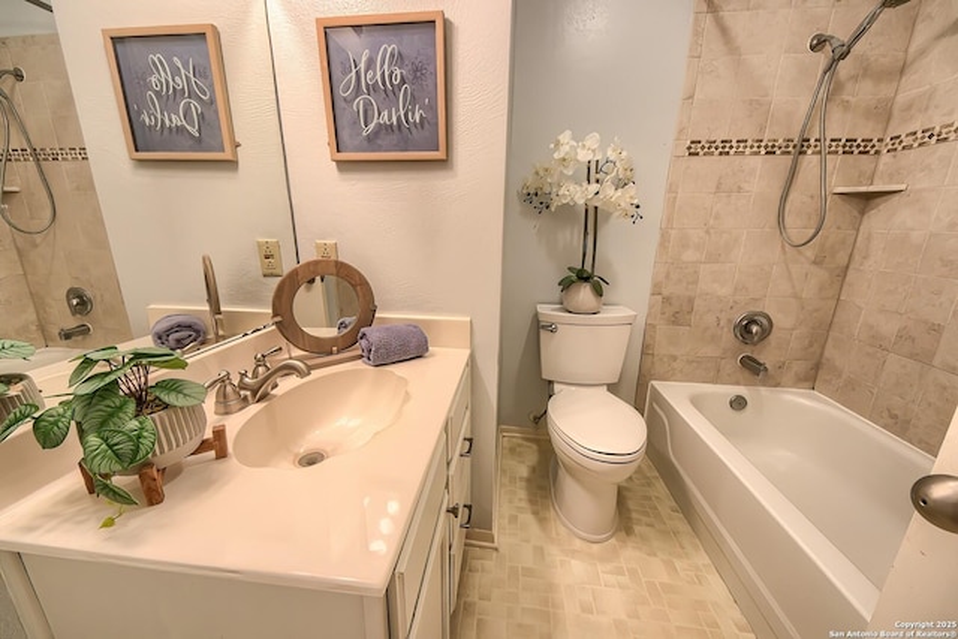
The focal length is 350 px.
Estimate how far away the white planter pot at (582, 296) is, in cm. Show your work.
Endpoints: (561, 298), (602, 298)
Physical span ≈ 18.5 cm
Span in pixels = 602 - 561 = 41 px
Distance = focal length · physical span / span in pixels = 350 · 18.5 / 41 = 157.9 cm
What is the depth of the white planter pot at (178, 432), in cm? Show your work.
Endpoints: (171, 407), (171, 465)
Physical span ≈ 8.7 cm
Span in pixels = 465 - 407 = 58 px
Distance = focal length · physical span / span in pixels = 350 · 8.7 / 58 = 52.5 cm
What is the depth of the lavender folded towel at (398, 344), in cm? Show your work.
Endpoints: (360, 349), (427, 336)
Physical span ≈ 19.5 cm
Span in pixels = √((427 - 360)² + (349 - 336)²) = 68 px
Distance = focal length · physical span / span in pixels = 350 · 19.5 / 68 = 100.4 cm
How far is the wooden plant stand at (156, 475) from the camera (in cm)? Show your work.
Endpoints: (87, 491), (228, 453)
Physical span ≈ 20.5 cm
Span in pixels = √((228 - 87)² + (491 - 453)²) = 146 px
Distance = focal length · physical span / span in pixels = 350 · 20.5 / 146 = 49.1 cm
